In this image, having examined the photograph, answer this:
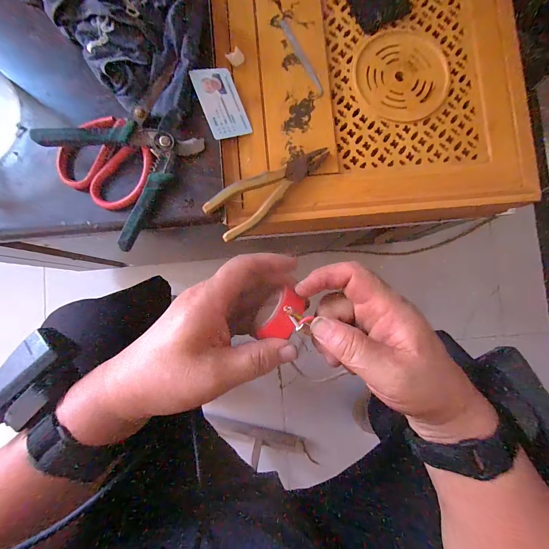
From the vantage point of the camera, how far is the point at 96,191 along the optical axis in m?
0.338

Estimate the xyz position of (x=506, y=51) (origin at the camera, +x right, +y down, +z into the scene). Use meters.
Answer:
(0.320, -0.307, 0.390)

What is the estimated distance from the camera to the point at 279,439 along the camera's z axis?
0.699 m

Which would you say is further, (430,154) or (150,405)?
(430,154)

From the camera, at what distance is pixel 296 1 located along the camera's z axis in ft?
1.267

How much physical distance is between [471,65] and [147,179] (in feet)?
1.506

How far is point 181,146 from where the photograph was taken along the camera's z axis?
1.124ft

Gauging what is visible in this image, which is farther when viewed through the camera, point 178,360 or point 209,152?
point 209,152

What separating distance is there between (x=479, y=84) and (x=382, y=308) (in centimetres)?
39.9

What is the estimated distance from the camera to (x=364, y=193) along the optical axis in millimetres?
383

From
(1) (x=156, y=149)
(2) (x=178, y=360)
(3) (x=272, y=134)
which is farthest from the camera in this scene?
(3) (x=272, y=134)

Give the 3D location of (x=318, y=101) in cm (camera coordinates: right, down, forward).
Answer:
(5.9, -22.9, 37.5)

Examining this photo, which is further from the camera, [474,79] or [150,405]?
[474,79]

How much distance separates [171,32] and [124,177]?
17.9 cm

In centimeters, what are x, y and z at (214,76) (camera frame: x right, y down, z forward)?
(-7.5, -24.9, 35.5)

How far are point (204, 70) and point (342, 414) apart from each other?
73.6 cm

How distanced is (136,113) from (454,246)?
835mm

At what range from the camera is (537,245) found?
2.429 ft

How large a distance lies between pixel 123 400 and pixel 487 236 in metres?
0.896

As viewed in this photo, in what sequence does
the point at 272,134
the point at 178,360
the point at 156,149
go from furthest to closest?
the point at 272,134, the point at 156,149, the point at 178,360

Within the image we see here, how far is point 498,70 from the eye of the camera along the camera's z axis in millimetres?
387

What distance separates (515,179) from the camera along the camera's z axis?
0.373 m

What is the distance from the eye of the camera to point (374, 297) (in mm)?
199
